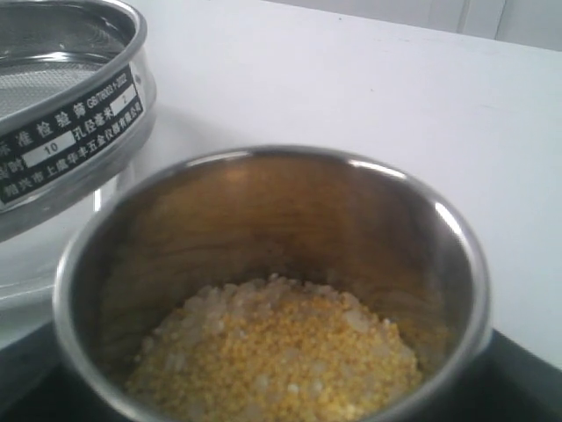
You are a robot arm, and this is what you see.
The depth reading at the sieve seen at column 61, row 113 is 16.7 centimetres.
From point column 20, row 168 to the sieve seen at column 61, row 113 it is 2.5 centimetres.
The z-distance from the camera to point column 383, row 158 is 23.8 centimetres.
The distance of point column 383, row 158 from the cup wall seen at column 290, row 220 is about 13.1 centimetres.
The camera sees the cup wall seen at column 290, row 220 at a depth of 12.1 centimetres.
